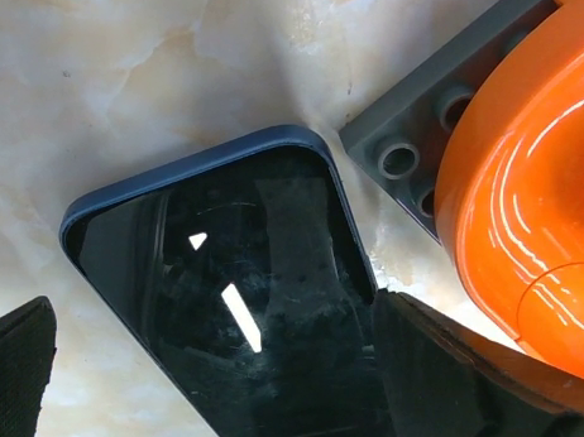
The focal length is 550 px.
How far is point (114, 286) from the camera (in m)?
0.15
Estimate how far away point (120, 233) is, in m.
0.14
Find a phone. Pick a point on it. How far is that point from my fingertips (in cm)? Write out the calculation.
Where the fingertips would meet: pixel (221, 307), depth ≈ 14.9 cm
Phone: pixel (214, 248), depth ≈ 14.5 cm
Ahead = object depth − fingertip depth = 14.5 − 14.9 = -0.4 cm
Right of the fingertips ≈ -0.2 cm
Down from the fingertips ≈ -1.6 cm
Total distance = √(ahead² + right² + down²) = √((-0.4)² + (-0.2)² + (-1.6)²) = 1.7 cm
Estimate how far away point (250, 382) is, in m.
0.18
